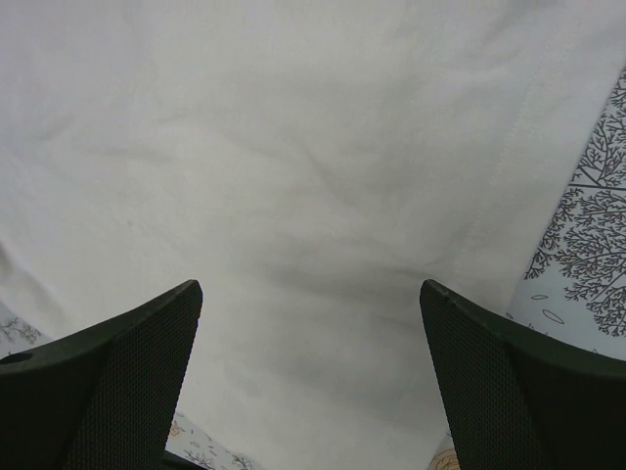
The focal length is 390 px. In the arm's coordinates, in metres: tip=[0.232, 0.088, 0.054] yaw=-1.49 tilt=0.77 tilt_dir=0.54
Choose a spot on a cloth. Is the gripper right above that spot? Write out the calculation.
Cloth: at (305, 157)
Going straight down, the gripper lands at: (346, 262)
Gap right in the image ≈ -0.021 m
Gap up in the image ≈ 0.050 m
Image right, in the arm's axes = (cos(yaw), sin(yaw)) = (cos(-1.49), sin(-1.49)) = (0.081, -0.997)
Image up, in the arm's axes = (-sin(yaw), cos(yaw)) = (0.997, 0.081)
Move = gap right · image right + gap up · image up = -0.021 · (0.081, -0.997) + 0.050 · (0.997, 0.081) = (0.048, 0.025) m
New position = tip + move = (0.232, 0.088) + (0.048, 0.025) = (0.280, 0.113) m
Length of the move = √(0.048² + 0.025²) = 0.054 m
Lined up (within 0.02 m)? 0.054 ≥ 0.02, so no
